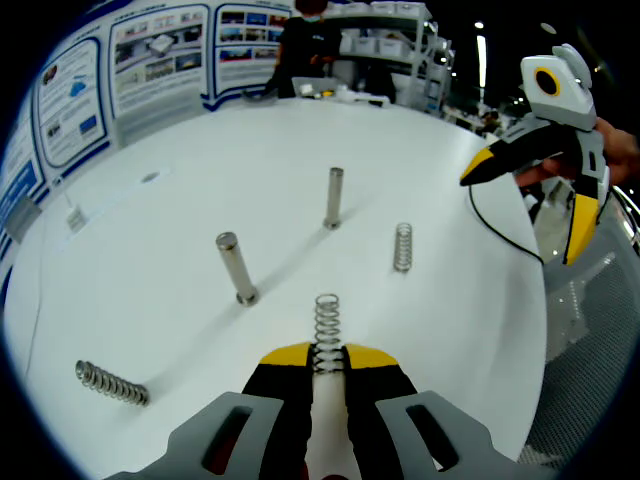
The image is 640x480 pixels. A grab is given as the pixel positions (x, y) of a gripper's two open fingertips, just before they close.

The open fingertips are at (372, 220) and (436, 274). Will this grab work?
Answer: No

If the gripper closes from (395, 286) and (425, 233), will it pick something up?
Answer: No

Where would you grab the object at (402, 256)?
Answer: [[384, 273], [415, 224]]

